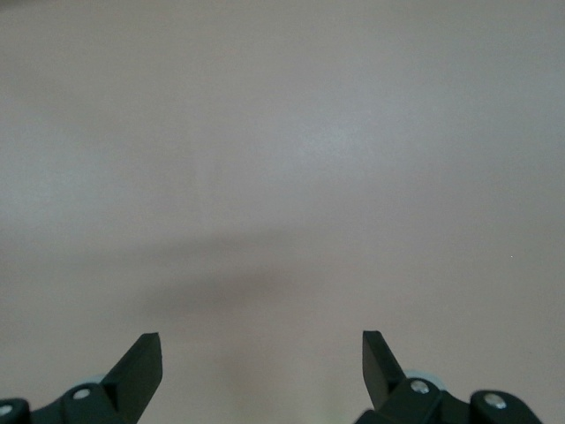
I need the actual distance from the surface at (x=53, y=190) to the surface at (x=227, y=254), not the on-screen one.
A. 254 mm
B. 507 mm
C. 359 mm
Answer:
C
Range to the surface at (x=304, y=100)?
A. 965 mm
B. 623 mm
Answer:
B
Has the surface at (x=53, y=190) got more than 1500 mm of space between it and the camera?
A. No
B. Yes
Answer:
A
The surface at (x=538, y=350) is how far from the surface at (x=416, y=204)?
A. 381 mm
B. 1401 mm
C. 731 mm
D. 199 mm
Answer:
A
